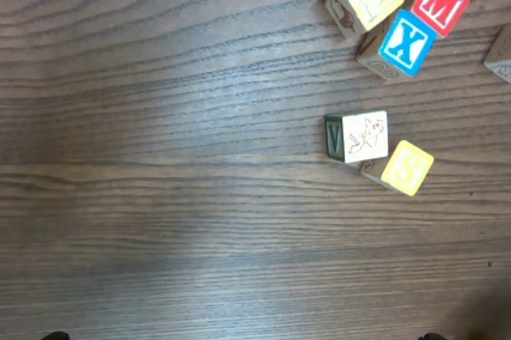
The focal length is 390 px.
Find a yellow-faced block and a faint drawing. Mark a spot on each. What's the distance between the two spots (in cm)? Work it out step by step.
Yellow-faced block: at (406, 168), depth ≈ 26.0 cm
Faint drawing: at (364, 135), depth ≈ 25.0 cm
Difference across the image ≈ 3.7 cm
Depth difference = 26.0 - 25.0 = 1.0 cm
Straight-line distance = sqrt(difference across the image^2 + depth difference^2) = sqrt(3.7^2 + 1.0^2) = 3.8 cm
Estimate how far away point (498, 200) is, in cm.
31.4
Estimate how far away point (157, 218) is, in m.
0.271
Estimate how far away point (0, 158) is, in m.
0.244
